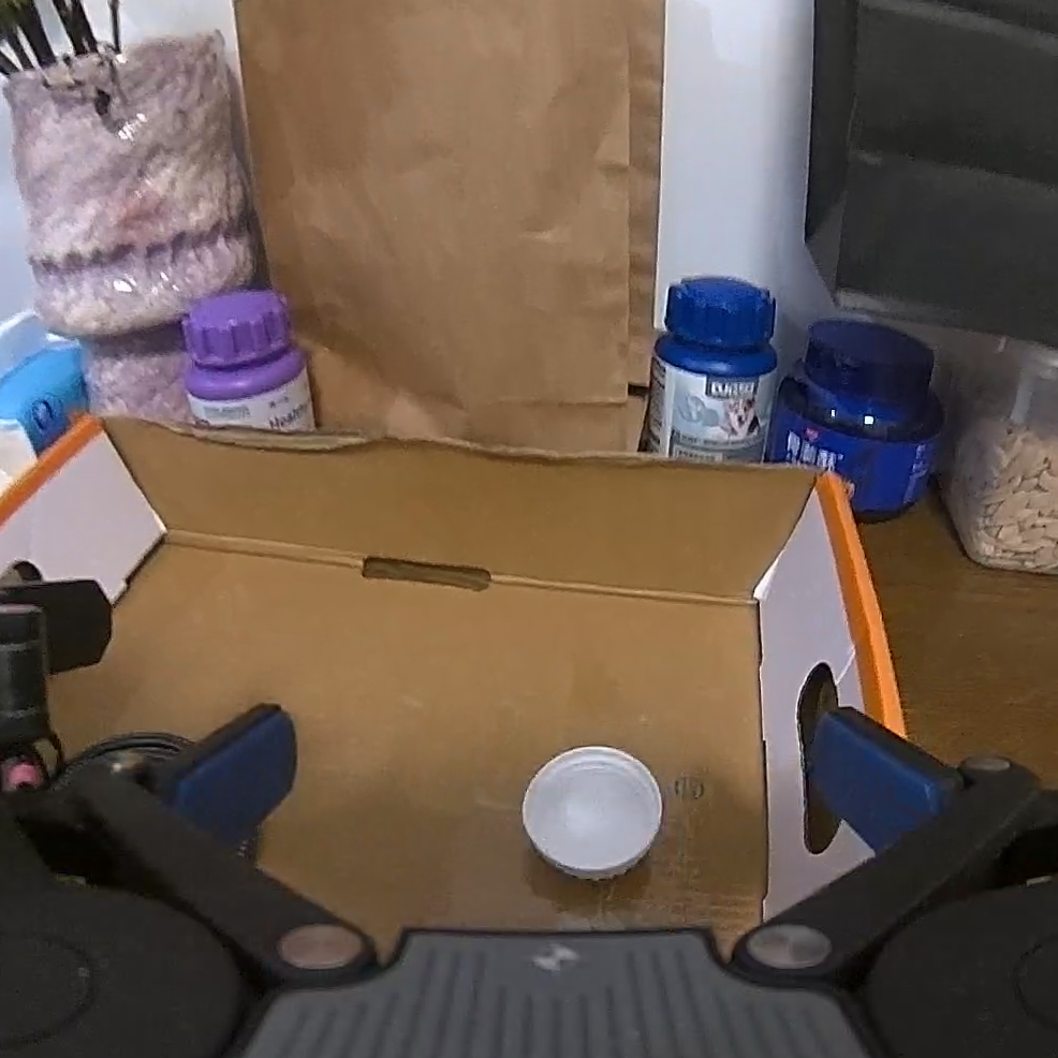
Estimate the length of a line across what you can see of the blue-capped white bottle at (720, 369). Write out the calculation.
Physical span ≈ 6.0 cm
Endpoints: (653, 362), (775, 375)
Span in the image = √((775 - 653)² + (375 - 362)²) = 123 px
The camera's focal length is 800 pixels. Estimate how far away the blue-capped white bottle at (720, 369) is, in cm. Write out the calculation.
Depth = focal length · physical span / span in the image = 800 · 6.0 / 123 = 39.0 cm
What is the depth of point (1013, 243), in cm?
26.1
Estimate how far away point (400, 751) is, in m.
0.270
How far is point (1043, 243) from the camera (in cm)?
25.7
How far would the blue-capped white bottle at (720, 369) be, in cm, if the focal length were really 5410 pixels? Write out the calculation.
Depth = focal length · physical span / span in the image = 5410 · 6.0 / 123 = 263.9 cm
